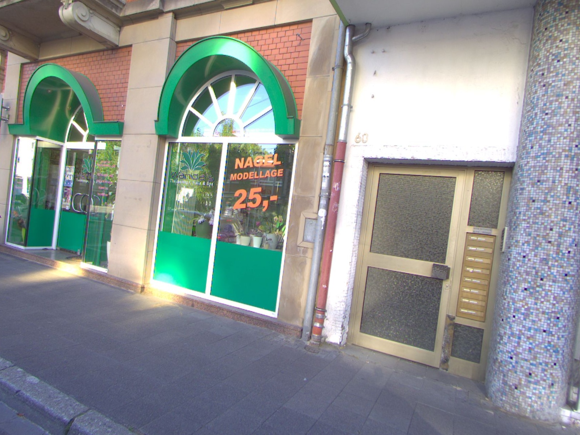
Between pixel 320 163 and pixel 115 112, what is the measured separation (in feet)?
12.9

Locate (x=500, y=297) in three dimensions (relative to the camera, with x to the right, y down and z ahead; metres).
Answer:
(2.17, 0.80, 3.80)

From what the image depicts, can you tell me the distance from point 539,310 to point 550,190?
991 millimetres

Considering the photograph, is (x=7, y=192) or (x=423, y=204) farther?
(x=7, y=192)

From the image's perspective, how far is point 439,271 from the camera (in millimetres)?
4034

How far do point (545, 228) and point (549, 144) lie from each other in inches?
27.5

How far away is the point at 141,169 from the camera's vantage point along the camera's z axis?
18.5ft

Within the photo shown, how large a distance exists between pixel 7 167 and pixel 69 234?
74.9 inches

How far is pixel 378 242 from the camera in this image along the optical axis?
14.5 ft

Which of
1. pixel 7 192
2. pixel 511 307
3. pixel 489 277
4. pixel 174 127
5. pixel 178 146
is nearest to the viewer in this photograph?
pixel 511 307

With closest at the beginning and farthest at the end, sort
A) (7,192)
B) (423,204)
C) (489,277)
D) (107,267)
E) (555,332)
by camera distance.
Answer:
(555,332), (489,277), (423,204), (107,267), (7,192)

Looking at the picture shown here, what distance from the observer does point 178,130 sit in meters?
5.46

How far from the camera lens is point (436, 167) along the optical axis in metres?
4.21

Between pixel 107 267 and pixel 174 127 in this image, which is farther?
pixel 107 267

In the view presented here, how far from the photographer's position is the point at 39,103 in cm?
685

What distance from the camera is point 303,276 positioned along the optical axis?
175 inches

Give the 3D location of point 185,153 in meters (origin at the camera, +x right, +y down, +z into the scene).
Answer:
(-1.62, -0.95, 5.48)

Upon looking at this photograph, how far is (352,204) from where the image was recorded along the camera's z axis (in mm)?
4336

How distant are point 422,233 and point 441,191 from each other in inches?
19.6

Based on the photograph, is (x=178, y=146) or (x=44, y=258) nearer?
(x=178, y=146)

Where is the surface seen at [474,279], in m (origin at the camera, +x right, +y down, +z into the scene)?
(1.99, 0.65, 3.96)

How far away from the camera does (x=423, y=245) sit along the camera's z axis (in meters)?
4.17

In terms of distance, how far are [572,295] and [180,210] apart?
16.8 feet
